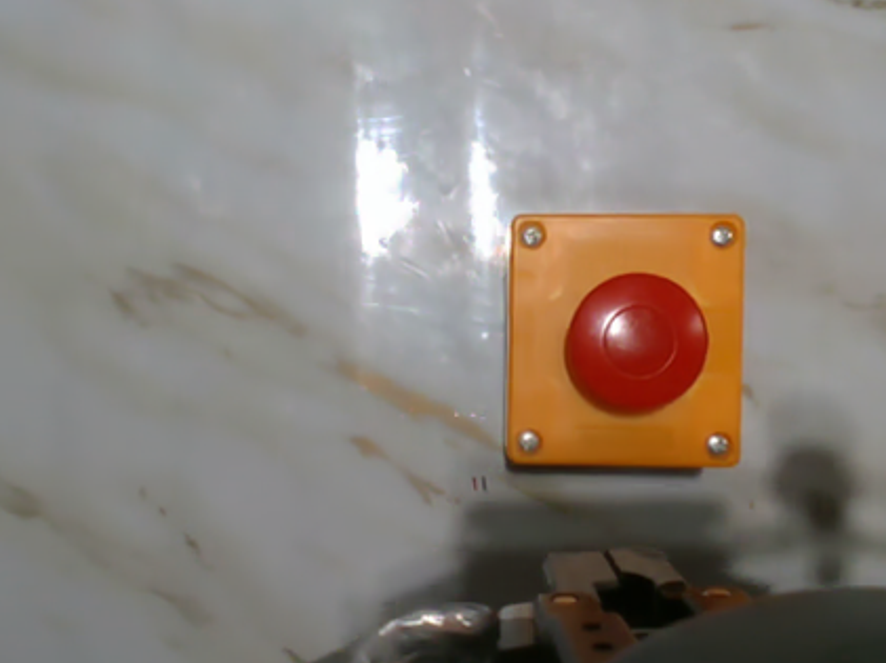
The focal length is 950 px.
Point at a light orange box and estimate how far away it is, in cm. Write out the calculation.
Position in the image: (628, 339)
Opposite edges: (624, 465), (627, 215)
Size in the image = √((627 - 624)² + (465 - 215)²) = 250 px
Actual size ≈ 7.8 cm
Depth = focal length × actual size / size in the image = 950 × 7.8 / 250 = 29.6 cm
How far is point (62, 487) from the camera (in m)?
0.370
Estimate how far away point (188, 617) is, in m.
0.369
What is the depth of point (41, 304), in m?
0.369
